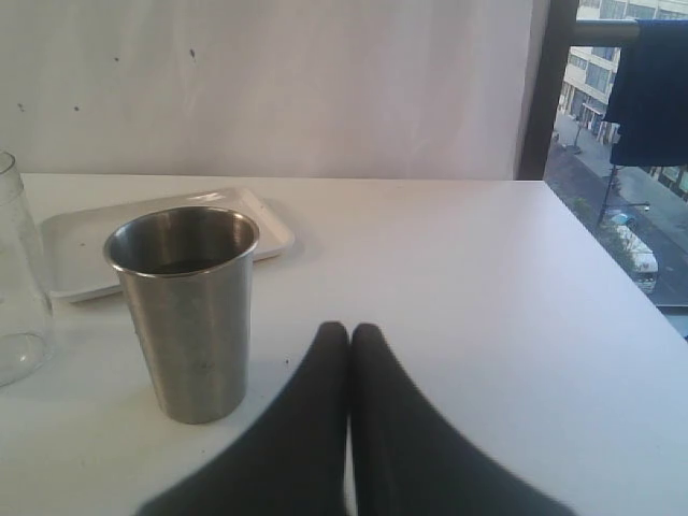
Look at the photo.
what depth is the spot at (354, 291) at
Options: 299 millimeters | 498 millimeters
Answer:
498 millimeters
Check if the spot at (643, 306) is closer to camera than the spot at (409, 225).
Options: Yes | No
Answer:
Yes
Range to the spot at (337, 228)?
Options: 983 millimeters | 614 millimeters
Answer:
614 millimeters
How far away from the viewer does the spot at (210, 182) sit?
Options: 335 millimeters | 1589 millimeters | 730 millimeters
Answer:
730 millimeters
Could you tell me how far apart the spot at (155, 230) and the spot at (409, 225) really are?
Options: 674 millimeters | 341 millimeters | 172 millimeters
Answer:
341 millimeters
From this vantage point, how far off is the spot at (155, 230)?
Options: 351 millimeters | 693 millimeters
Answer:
351 millimeters
